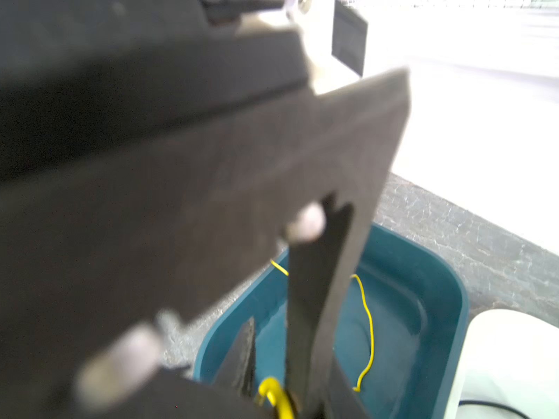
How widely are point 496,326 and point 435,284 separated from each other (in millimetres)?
54

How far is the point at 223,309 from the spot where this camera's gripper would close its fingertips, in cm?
21.5

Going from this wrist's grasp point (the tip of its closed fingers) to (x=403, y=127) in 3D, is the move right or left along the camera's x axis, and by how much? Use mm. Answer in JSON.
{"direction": "right", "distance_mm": 21}

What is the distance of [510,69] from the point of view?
321 millimetres

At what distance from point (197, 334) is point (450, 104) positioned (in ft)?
1.64

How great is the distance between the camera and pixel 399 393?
21.8 cm

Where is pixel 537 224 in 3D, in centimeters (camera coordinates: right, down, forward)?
(39.4, 2.1, 35.9)

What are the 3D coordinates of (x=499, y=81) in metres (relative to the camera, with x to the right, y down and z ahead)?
(0.318, -0.174, 0.334)

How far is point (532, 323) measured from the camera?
0.20m

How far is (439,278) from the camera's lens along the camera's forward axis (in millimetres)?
245

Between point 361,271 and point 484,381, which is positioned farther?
point 361,271

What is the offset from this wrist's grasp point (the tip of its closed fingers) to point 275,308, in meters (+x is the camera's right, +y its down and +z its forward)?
(-0.003, 0.062, 0.185)

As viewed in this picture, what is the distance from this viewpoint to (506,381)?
22.3 cm

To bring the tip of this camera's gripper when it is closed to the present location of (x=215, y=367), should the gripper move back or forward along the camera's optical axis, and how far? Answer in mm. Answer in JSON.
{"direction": "forward", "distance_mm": 118}

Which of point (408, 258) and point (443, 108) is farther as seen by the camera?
point (443, 108)

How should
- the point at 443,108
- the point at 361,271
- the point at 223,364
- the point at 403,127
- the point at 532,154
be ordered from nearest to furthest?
the point at 403,127 → the point at 223,364 → the point at 361,271 → the point at 532,154 → the point at 443,108

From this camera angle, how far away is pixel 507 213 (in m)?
0.39

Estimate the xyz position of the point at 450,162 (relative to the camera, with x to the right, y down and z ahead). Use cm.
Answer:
(31.0, -8.0, 42.5)

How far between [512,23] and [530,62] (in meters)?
0.05

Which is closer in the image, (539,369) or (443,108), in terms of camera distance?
(539,369)

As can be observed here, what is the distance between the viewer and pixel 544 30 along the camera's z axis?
0.28 meters

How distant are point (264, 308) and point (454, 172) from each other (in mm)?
406

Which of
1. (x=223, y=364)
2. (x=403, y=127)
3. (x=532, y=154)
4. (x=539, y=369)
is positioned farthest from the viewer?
(x=532, y=154)

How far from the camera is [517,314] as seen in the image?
20.6 cm

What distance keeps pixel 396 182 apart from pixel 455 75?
0.19 meters

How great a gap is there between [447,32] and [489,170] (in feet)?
0.71

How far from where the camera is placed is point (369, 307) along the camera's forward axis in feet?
0.92
